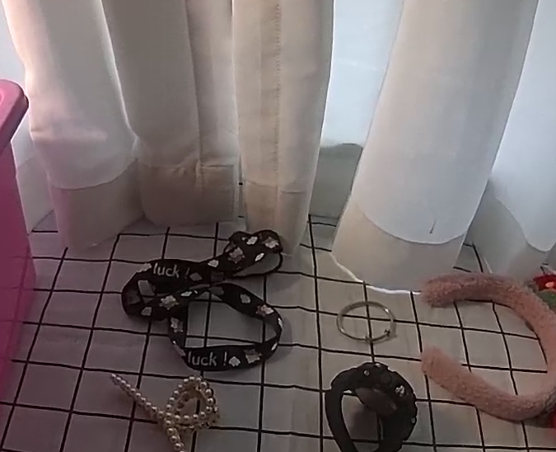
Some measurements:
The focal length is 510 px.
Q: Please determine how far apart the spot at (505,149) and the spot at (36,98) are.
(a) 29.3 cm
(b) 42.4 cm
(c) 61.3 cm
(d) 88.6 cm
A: b
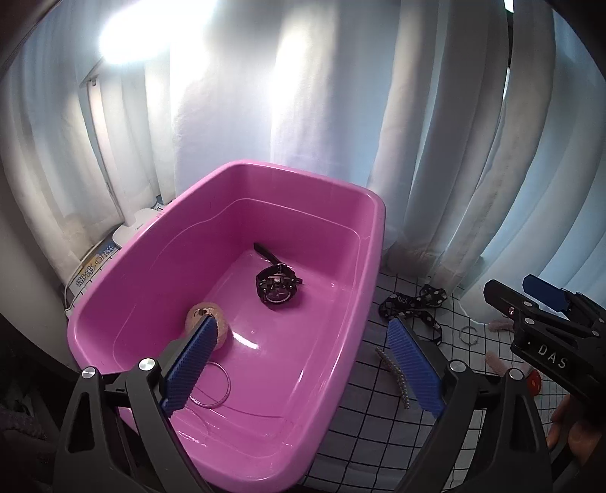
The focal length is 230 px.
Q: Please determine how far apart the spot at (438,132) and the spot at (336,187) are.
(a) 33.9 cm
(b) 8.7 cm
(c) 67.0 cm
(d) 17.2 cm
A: d
